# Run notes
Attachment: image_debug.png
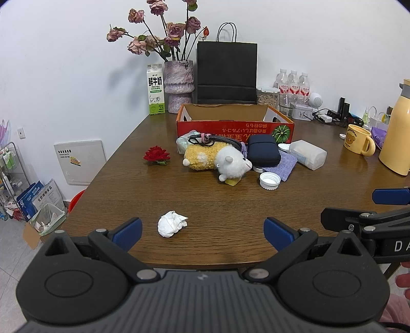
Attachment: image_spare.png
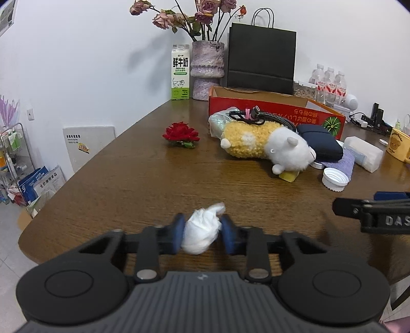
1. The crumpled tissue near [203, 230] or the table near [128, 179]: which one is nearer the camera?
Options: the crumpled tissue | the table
the crumpled tissue
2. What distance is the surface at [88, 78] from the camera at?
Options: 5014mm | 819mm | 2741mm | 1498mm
819mm
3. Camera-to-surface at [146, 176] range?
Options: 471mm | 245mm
245mm
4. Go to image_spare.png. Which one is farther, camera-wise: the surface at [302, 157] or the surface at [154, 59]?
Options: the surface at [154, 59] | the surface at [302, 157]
the surface at [154, 59]
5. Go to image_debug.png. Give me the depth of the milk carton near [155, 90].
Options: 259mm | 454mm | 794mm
794mm
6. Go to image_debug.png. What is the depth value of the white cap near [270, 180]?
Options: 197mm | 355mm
355mm
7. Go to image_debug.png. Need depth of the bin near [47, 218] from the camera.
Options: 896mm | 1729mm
896mm
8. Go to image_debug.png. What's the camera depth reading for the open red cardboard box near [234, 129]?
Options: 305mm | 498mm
498mm
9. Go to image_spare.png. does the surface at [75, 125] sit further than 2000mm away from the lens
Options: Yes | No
No
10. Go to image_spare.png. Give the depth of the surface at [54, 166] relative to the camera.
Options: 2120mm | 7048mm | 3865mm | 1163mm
1163mm
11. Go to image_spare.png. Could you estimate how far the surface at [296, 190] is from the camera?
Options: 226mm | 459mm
226mm
